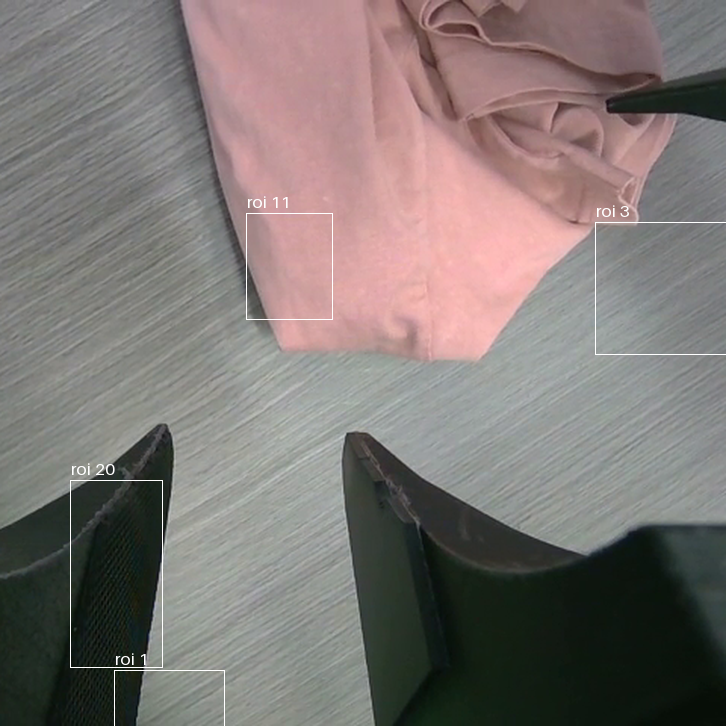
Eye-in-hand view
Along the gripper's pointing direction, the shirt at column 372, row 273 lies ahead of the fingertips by 11.2 cm.
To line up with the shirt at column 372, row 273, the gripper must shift right.
